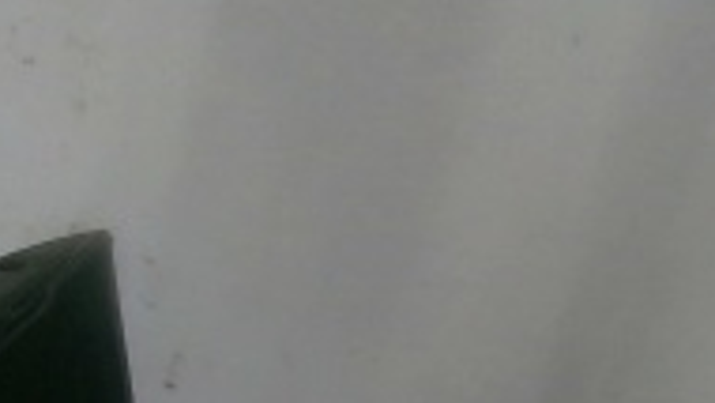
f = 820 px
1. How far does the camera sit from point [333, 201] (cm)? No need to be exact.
20
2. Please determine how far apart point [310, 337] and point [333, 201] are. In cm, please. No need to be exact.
3
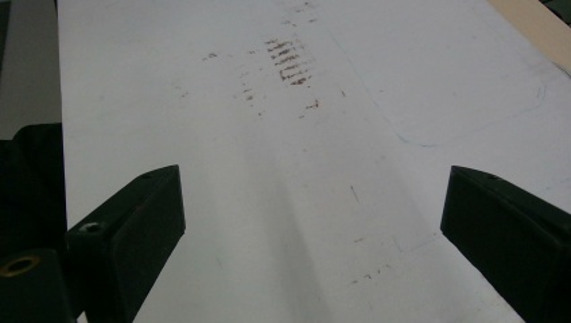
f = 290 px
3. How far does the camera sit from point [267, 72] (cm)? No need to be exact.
31
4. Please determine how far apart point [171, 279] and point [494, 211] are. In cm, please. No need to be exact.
22
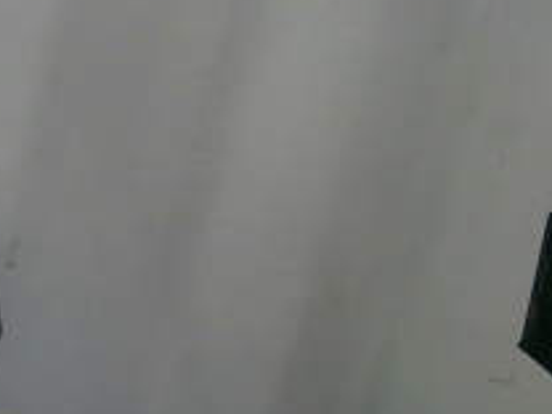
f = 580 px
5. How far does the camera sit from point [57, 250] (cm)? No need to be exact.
18
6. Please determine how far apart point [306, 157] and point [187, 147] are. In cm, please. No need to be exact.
4
